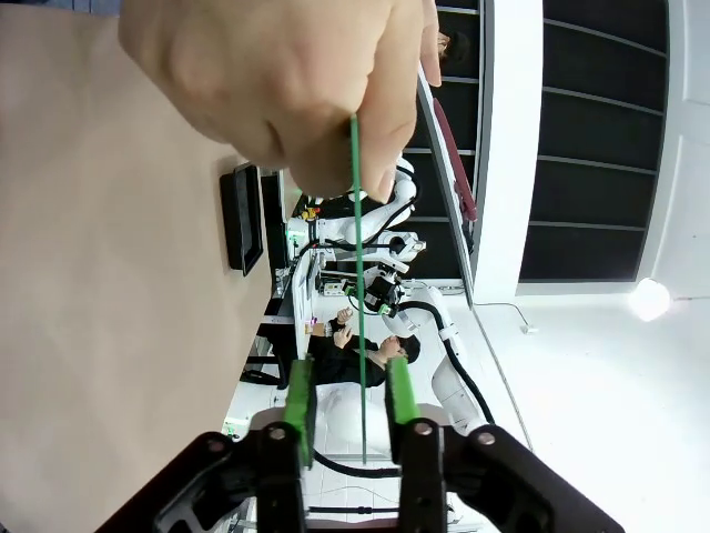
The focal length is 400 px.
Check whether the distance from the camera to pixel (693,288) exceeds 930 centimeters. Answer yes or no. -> no
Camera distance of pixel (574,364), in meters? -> Roughly 3.932 meters from the viewpoint.
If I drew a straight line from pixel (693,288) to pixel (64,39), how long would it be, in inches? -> They're about 233.4 inches apart.
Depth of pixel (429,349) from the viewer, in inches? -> That's 172.5 inches.
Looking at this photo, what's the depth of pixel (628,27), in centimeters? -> 356.2 centimeters, roughly.
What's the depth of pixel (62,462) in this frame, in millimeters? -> Looks like 224 millimeters.
